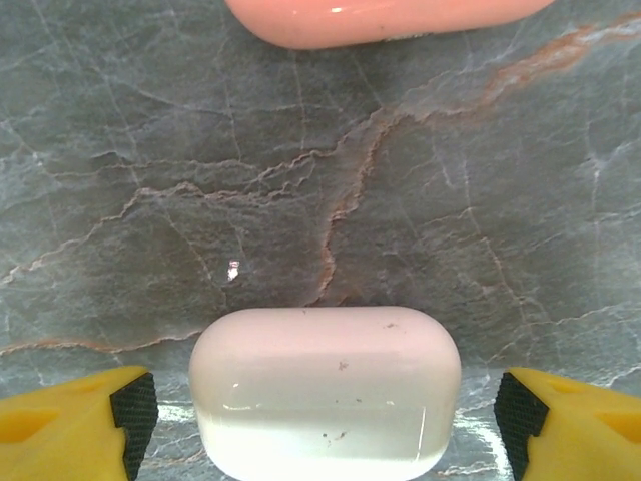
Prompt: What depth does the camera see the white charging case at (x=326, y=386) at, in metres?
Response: About 0.079 m.

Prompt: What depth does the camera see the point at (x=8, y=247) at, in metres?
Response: About 0.090 m.

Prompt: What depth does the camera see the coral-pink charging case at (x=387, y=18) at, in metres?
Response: About 0.063 m.

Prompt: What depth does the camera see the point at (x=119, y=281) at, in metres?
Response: About 0.093 m.

